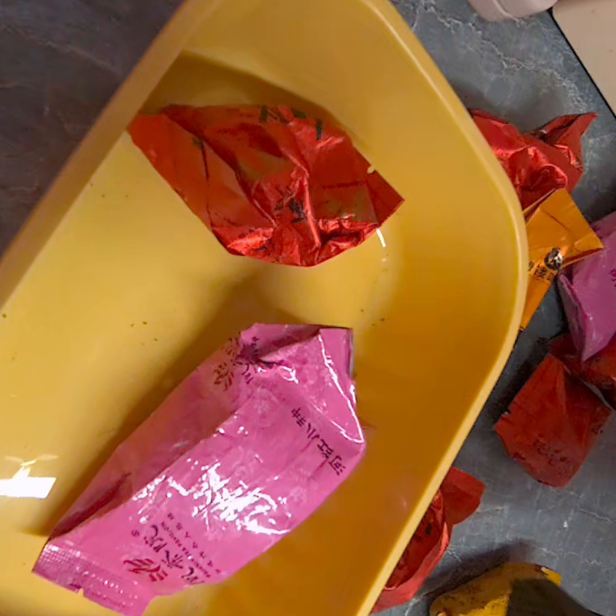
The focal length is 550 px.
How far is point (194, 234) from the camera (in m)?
0.206
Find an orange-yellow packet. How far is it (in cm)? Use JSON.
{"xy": [468, 613], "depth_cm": 30.1}
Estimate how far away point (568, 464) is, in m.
0.309
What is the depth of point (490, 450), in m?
0.323
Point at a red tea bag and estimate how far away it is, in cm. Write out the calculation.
Location: (457, 497)
Edges: (397, 605), (470, 476)
Size in pixels = sqrt((470 - 397)^2 + (605 - 476)^2) = 148 px
Actual size: about 6.6 cm
Distance = focal length * actual size / size in pixels = 550 * 6.6 / 148 = 24.5 cm
